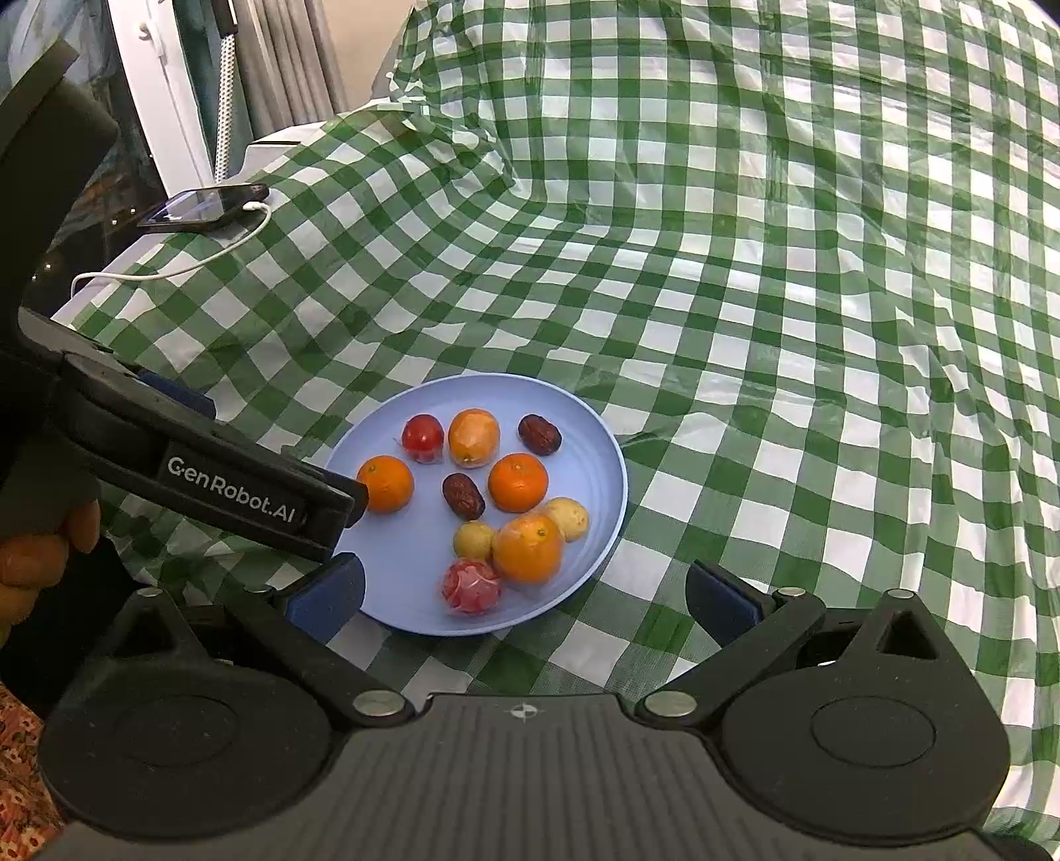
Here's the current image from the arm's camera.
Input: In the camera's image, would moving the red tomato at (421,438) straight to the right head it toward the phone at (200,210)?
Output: No
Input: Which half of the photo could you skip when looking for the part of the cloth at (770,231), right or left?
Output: Left
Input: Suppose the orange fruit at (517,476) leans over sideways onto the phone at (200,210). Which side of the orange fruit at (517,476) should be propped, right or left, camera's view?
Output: Left
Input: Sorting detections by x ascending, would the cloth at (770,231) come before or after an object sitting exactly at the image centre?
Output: After
